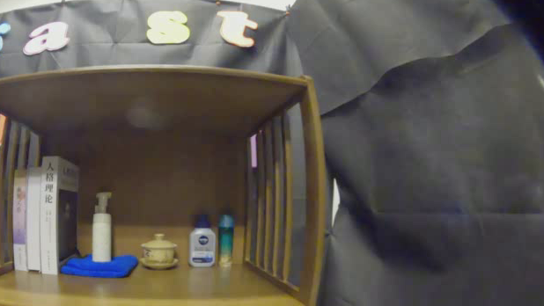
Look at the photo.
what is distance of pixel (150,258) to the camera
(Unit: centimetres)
52.0 cm.
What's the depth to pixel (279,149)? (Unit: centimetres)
55.4 cm.
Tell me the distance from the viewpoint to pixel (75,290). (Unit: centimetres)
31.2 cm.
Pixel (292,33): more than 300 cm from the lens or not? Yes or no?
No.
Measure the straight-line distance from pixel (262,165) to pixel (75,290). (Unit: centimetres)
46.4 cm.
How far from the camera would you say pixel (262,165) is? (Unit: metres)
0.618 m.
